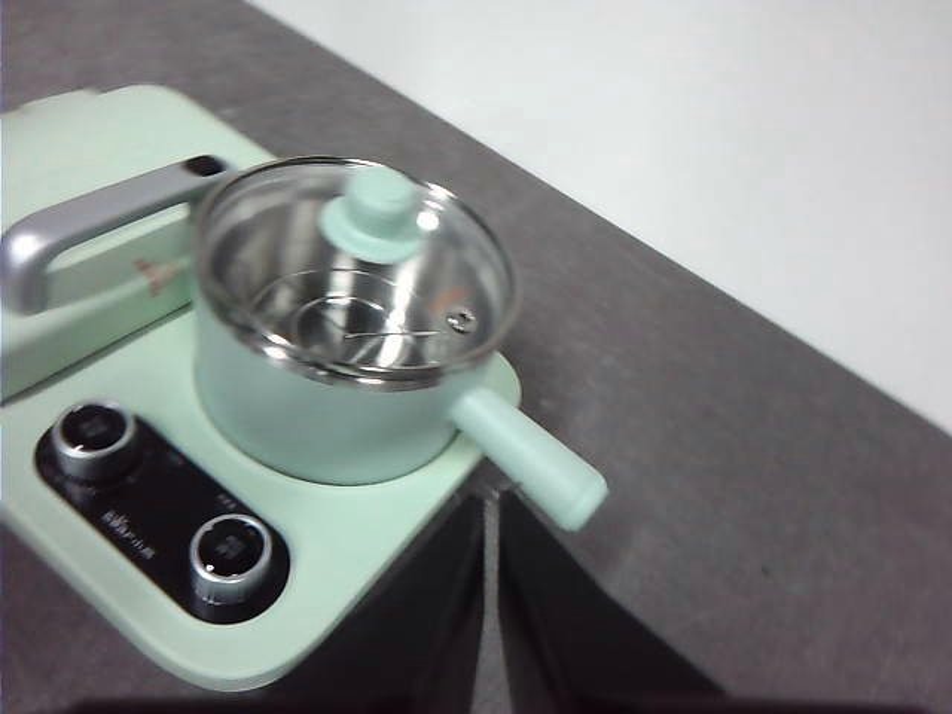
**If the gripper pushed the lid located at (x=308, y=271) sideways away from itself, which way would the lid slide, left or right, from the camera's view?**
left

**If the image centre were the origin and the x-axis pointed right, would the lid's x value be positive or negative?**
negative

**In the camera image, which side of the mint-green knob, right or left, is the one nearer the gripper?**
right

